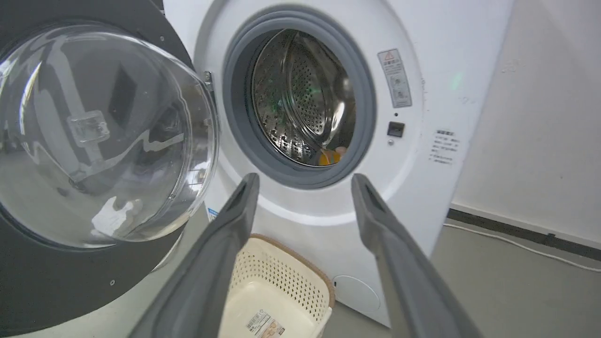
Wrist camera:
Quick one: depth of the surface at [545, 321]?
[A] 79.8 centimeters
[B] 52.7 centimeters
B
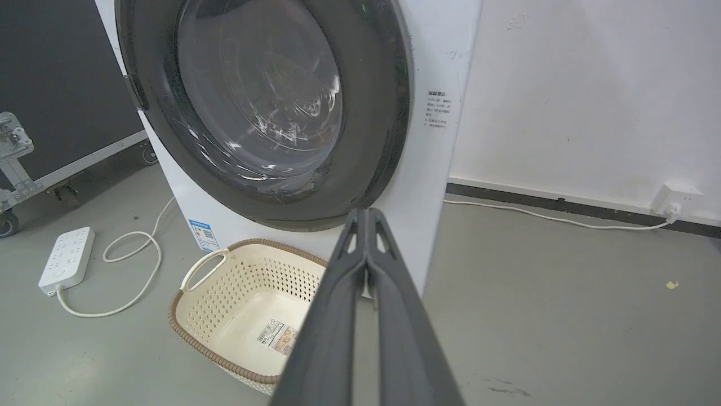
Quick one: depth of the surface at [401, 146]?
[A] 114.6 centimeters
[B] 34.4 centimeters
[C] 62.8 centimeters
B
